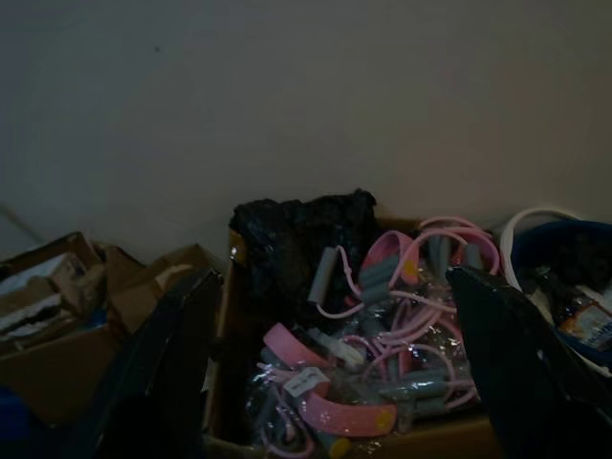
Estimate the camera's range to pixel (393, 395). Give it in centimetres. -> 59.2 cm
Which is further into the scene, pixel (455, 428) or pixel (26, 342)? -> pixel (26, 342)
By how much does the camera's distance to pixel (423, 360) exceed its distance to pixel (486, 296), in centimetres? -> 52.2 cm
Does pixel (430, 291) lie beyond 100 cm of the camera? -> nope
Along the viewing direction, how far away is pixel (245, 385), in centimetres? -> 62.4 cm
